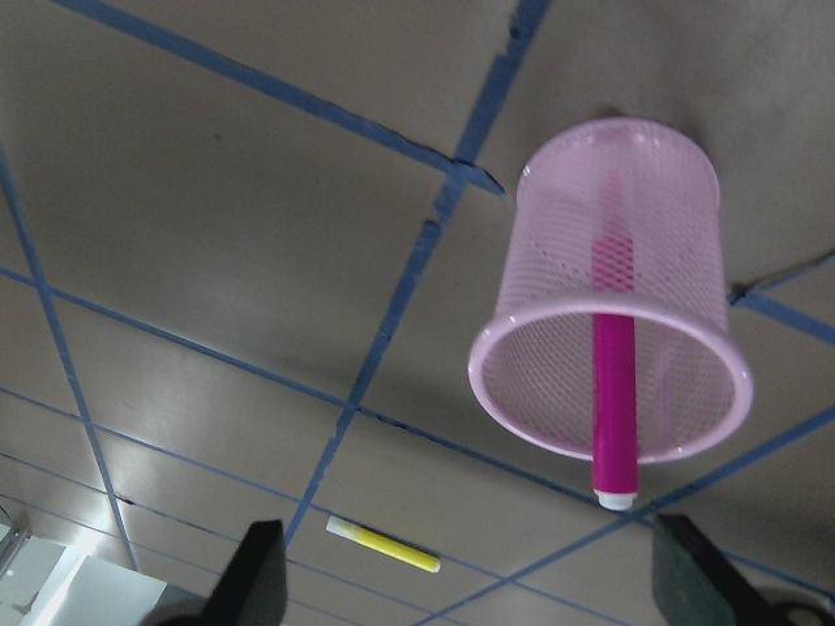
The width of the cup is 8 cm.
The actual length of the cup is close to 14 cm.
From the viewpoint of this photo, the cup is 21 cm away.
Seen from the camera, the pen lies at a depth of 21 cm.
